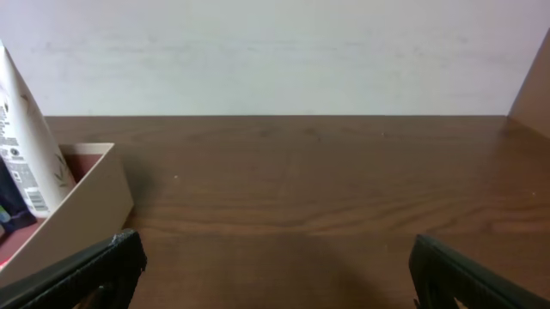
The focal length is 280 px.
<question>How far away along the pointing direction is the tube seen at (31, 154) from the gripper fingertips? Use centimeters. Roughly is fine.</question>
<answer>17</answer>
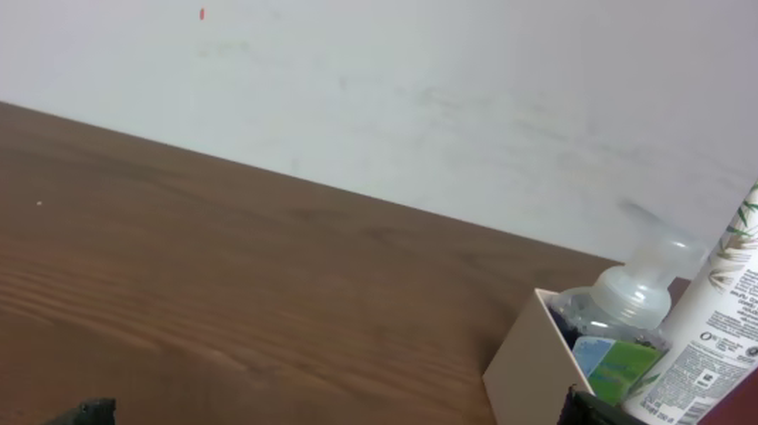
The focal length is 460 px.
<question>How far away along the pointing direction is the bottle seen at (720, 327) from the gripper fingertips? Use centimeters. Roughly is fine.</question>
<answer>17</answer>
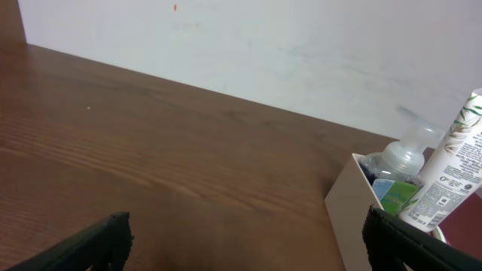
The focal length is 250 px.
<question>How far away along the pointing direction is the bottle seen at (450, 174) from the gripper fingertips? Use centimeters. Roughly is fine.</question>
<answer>17</answer>
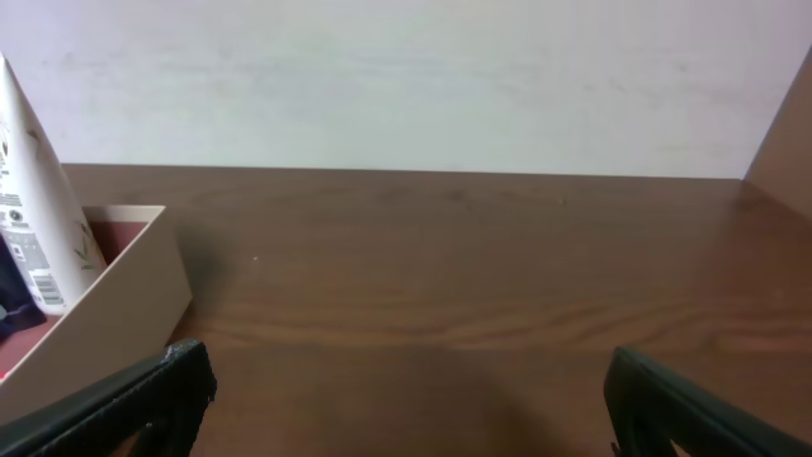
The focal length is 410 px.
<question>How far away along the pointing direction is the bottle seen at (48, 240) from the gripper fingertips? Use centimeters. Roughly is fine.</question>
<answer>17</answer>
